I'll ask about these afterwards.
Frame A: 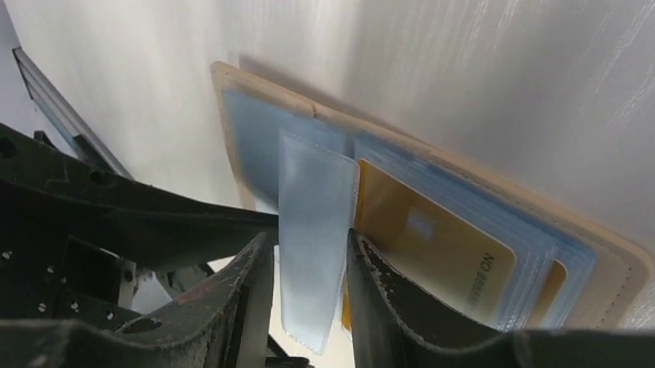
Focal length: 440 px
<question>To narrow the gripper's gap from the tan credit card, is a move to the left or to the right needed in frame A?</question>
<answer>Right</answer>
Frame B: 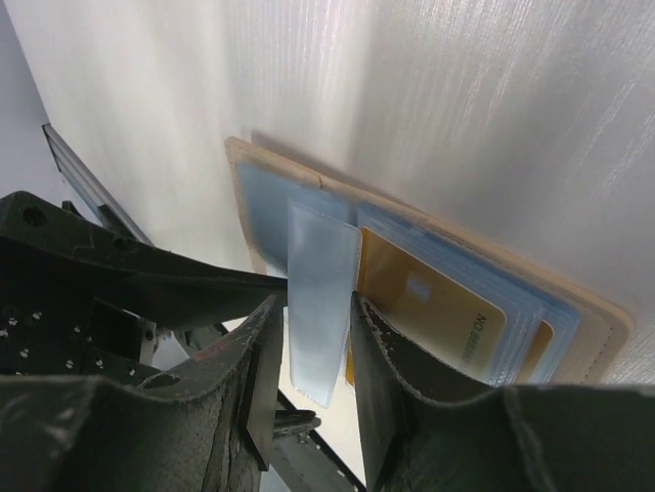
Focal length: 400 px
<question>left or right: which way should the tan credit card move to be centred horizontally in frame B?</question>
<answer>Left</answer>
